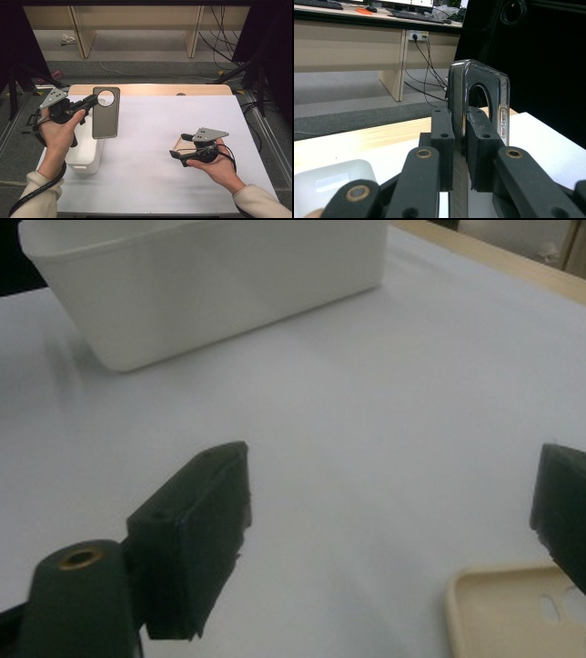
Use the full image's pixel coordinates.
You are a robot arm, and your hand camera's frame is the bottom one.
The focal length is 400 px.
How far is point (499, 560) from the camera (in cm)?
19.1
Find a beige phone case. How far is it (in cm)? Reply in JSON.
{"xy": [528, 615], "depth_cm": 17.2}
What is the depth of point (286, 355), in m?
0.316
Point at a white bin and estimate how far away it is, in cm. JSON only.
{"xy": [206, 275], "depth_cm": 28.9}
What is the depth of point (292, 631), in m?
0.172
